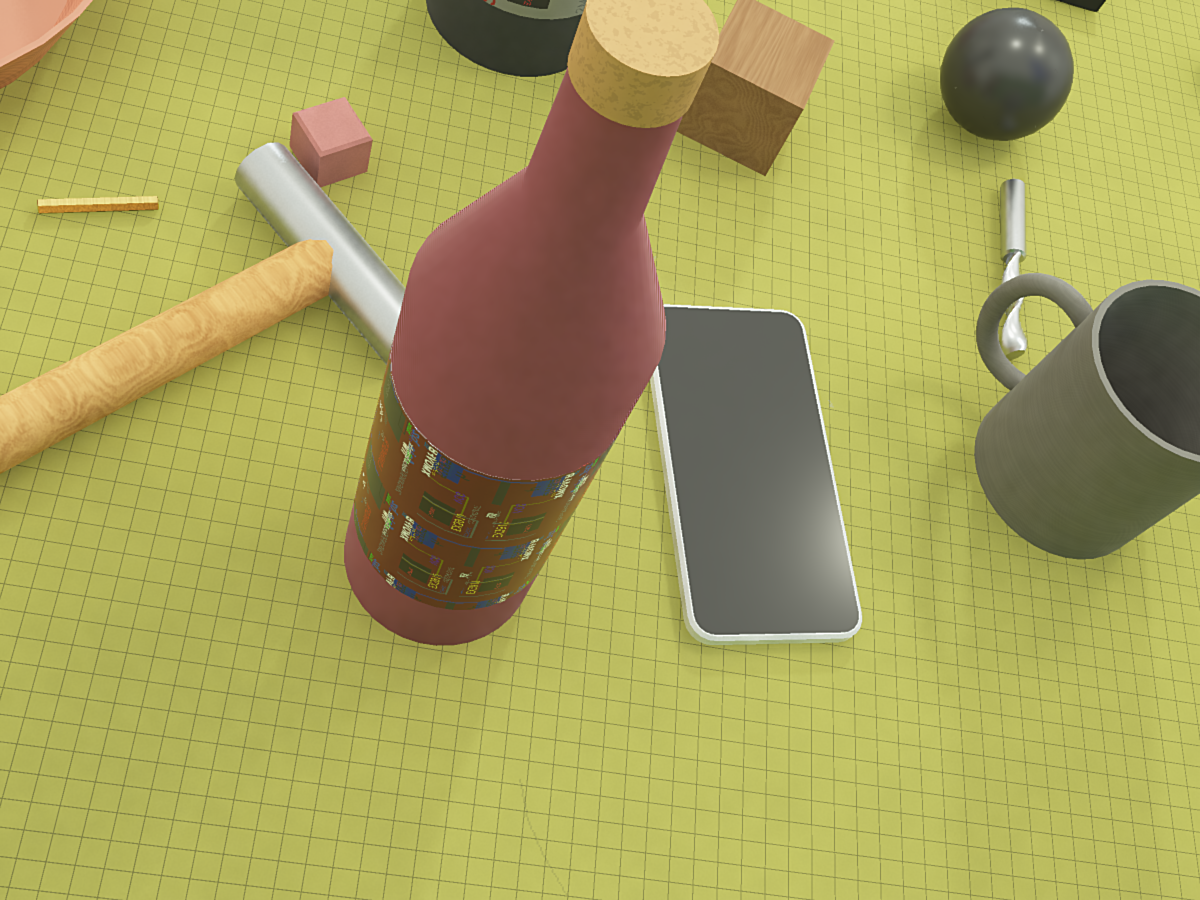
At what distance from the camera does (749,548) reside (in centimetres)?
59.0

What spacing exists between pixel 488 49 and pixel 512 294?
347mm

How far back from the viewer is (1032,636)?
0.616m

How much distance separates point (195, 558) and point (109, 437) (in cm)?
6.1

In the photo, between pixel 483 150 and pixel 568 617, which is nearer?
pixel 568 617

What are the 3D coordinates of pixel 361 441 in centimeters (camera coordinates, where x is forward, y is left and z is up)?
(57.6, 9.8, 0.3)

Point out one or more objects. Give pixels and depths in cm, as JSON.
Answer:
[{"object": "phone", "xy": [750, 481], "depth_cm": 60.5}]

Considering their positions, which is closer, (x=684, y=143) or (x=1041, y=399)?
(x=1041, y=399)

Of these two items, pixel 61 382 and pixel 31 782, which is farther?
pixel 61 382

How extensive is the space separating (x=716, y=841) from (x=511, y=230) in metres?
0.282

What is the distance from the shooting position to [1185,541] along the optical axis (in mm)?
661

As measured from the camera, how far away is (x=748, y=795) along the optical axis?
550mm

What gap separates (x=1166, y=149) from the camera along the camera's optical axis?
2.568ft

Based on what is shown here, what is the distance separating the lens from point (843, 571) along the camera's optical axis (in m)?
0.597

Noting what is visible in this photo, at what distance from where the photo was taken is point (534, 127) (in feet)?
2.214

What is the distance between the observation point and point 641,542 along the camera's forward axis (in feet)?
1.929

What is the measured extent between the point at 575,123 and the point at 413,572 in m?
0.215

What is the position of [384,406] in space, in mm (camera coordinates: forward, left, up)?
(438, 67, 14)
